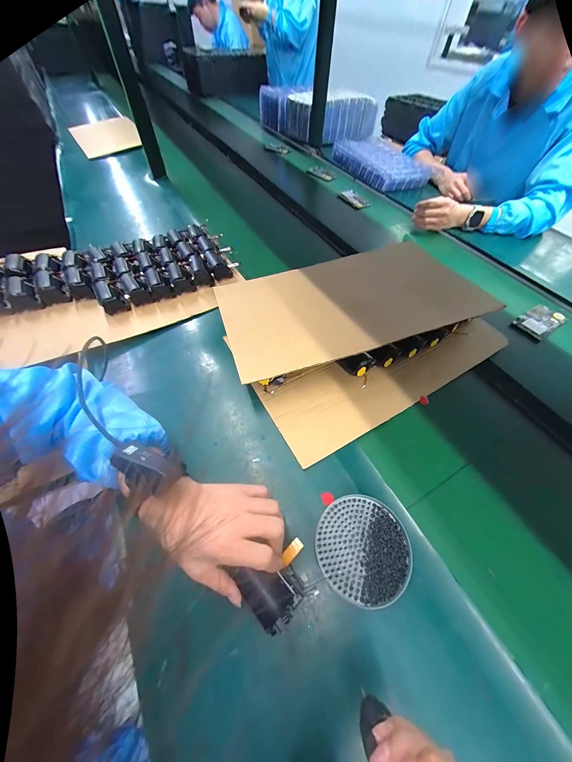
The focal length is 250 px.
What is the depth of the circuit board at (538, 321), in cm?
56.0
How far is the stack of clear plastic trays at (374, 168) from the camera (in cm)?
91.8
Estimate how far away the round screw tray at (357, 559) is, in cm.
31.6
